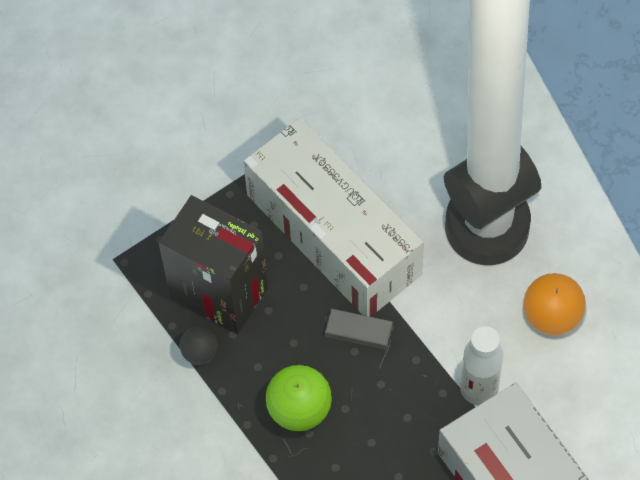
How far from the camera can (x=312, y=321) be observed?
2.42 m

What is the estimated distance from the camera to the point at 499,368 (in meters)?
2.29

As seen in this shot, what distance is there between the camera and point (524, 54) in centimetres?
211.1

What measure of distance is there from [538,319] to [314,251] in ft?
0.87

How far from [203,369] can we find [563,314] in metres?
0.41

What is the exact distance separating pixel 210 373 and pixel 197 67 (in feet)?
1.31

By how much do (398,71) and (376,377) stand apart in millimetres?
399

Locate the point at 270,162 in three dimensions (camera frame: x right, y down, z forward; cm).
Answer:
(-5.6, -8.8, 240.7)

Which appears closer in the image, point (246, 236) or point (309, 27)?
point (246, 236)

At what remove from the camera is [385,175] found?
2499mm

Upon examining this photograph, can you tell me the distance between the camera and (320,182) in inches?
94.26

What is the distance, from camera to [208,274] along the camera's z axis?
2298mm

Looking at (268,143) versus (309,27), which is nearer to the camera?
(268,143)

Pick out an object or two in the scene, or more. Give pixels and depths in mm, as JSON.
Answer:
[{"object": "block", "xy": [358, 329], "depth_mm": 2395}, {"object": "bottle", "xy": [481, 366], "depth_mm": 2275}]

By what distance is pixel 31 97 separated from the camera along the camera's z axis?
2555 mm

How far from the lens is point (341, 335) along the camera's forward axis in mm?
2393

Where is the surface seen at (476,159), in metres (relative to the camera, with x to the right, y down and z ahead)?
(0.168, -0.086, 2.274)

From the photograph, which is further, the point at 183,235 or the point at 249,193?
the point at 249,193
